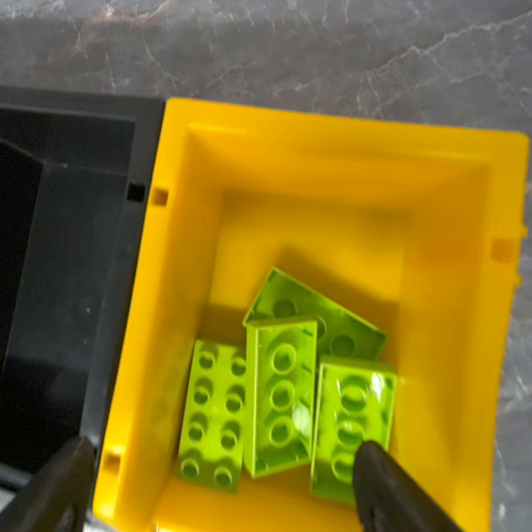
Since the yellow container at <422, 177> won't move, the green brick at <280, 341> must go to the right in the image to meet it.
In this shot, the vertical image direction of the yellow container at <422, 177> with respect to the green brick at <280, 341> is up.
